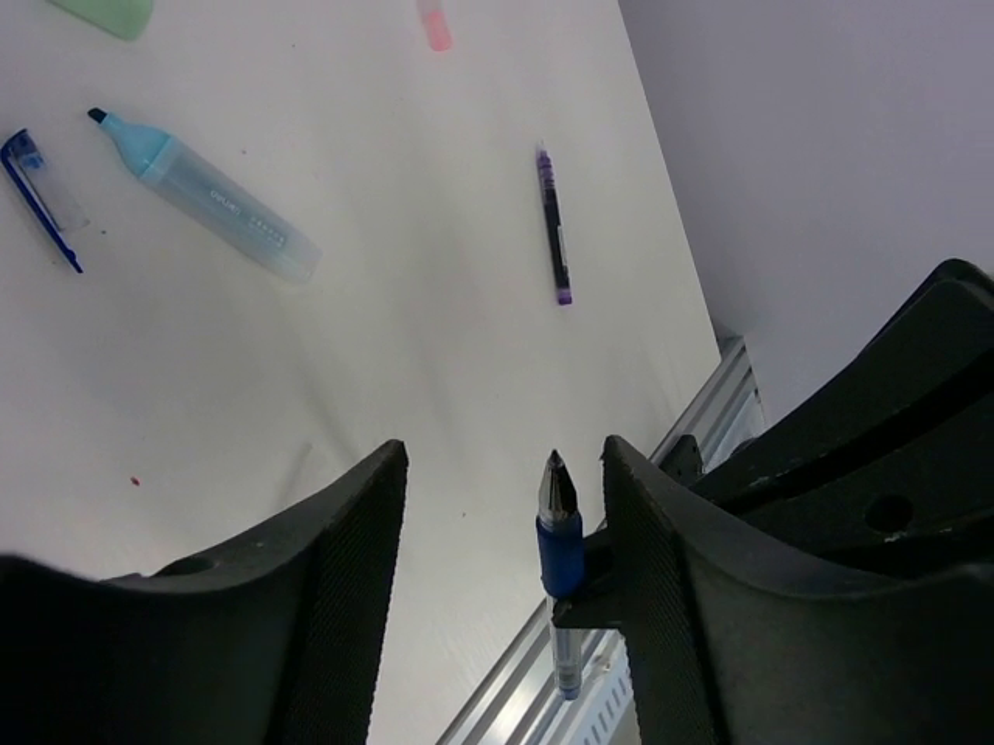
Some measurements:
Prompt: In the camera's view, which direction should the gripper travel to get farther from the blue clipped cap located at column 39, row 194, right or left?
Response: Right

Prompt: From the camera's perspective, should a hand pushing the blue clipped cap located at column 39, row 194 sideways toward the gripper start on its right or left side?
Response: Left

